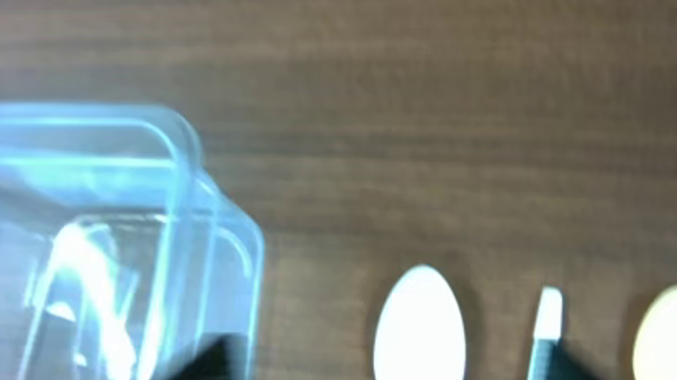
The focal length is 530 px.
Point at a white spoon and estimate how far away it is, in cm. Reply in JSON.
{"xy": [418, 339], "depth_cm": 22.2}
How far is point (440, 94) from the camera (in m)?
0.27
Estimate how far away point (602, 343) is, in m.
0.22
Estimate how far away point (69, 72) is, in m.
0.30
